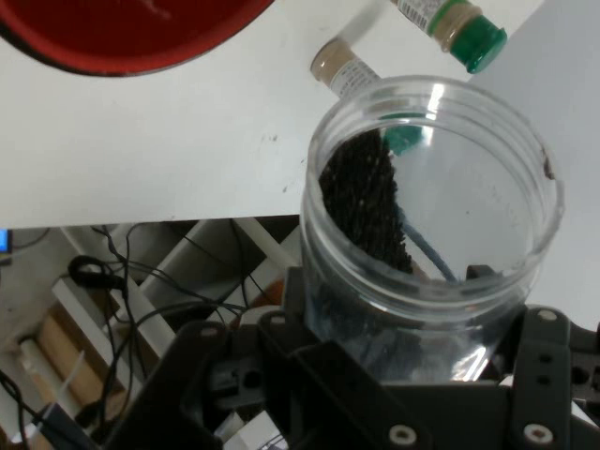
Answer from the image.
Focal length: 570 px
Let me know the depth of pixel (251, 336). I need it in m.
0.144

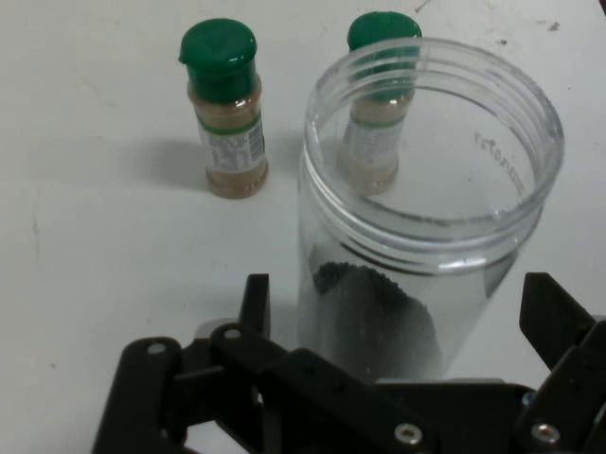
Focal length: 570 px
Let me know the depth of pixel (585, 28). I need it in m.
0.436

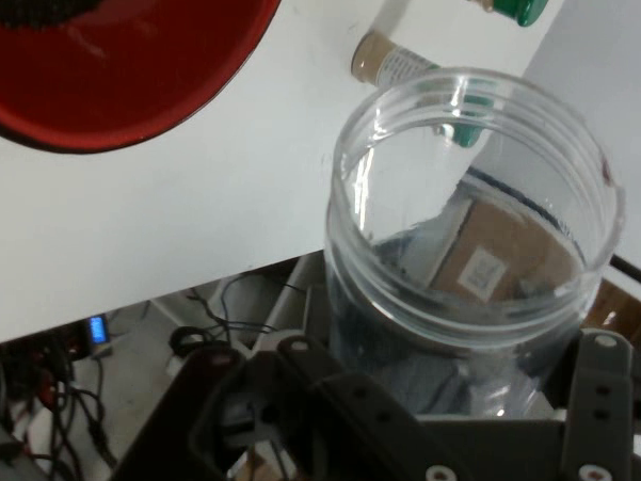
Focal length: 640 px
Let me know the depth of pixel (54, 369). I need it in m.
0.708

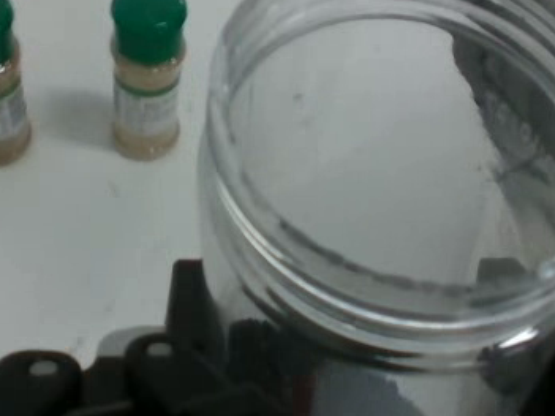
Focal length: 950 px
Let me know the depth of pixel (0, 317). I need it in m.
0.453

